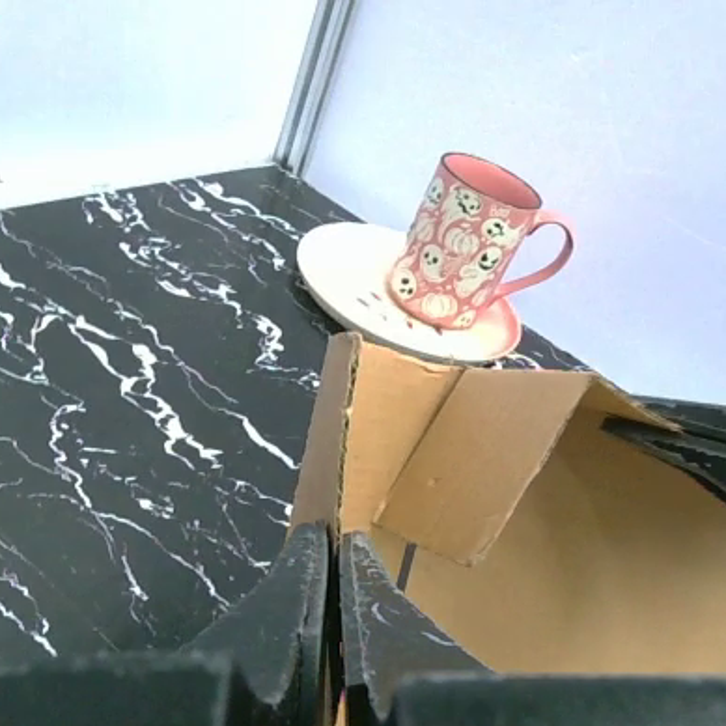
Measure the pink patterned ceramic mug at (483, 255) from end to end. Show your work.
Actual size ≈ 13.2 cm
Opposite edges: (451, 327), (519, 177)
Size in the image = √((519 - 451)² + (327 - 177)²) = 165 px
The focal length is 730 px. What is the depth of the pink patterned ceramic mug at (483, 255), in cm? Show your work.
Depth = focal length · actual size / size in the image = 730 · 13.2 / 165 = 58.4 cm
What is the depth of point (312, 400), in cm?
49.8
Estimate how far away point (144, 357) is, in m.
0.47
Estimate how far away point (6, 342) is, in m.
0.44
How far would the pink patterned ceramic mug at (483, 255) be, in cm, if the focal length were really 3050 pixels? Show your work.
Depth = focal length · actual size / size in the image = 3050 · 13.2 / 165 = 244.0 cm
